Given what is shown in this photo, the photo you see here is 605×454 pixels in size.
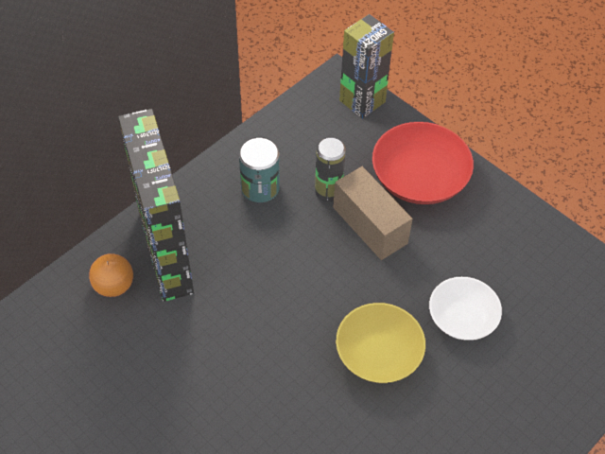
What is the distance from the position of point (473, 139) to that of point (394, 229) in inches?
49.65

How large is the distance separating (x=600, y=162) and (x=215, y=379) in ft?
5.441

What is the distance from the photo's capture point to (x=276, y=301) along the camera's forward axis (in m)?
1.720

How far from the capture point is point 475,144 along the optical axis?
2885mm

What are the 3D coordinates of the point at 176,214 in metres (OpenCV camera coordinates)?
(-0.198, -0.020, 1.519)

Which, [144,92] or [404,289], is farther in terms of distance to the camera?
[144,92]

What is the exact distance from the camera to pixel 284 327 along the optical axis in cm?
169.0

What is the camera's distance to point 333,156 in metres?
1.737

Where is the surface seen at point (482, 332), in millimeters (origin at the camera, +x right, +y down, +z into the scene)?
(312, 183, 1674)

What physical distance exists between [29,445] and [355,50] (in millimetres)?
920

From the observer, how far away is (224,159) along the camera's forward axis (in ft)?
6.236

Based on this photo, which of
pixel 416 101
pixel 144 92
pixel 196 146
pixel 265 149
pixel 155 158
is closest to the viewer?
pixel 155 158

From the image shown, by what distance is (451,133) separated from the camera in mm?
1879

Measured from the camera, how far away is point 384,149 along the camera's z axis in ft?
6.172

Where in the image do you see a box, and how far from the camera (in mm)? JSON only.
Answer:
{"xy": [157, 203], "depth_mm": 1491}

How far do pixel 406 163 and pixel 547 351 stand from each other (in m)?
0.464

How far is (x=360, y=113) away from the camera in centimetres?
195.6

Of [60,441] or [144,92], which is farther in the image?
[144,92]
